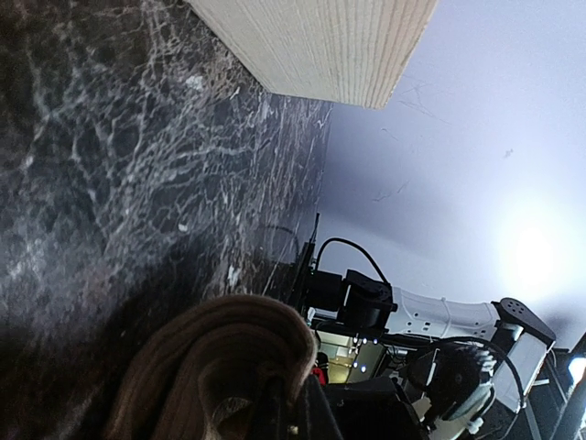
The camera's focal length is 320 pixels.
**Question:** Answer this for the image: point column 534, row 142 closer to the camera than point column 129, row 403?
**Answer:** no

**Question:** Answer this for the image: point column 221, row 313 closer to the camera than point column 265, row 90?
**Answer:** yes

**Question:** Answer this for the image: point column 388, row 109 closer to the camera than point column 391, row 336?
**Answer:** no

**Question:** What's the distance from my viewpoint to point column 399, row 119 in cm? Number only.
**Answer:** 58.0

